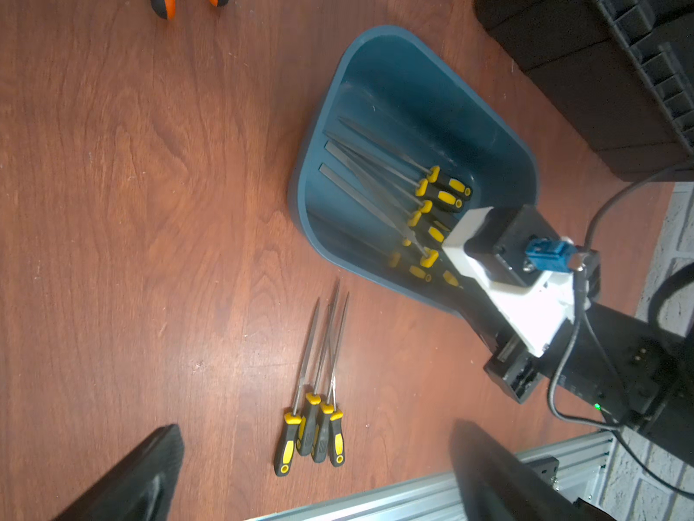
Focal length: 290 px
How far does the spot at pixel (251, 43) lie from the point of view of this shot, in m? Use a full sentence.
The estimated depth of the spot at pixel (251, 43) from the camera is 0.231m.
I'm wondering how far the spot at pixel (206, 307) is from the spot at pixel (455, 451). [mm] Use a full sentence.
A straight line from the spot at pixel (455, 451) to the spot at pixel (206, 307) would be 218mm long.
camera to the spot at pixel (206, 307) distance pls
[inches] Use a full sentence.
The z-distance from the camera to the spot at pixel (206, 307) is 9.7in.
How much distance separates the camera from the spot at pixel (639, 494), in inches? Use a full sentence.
The spot at pixel (639, 494) appears at a camera distance of 26.0in.
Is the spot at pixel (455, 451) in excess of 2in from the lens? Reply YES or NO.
YES
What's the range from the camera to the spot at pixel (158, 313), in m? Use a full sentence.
The distance from the camera to the spot at pixel (158, 313) is 0.228m.
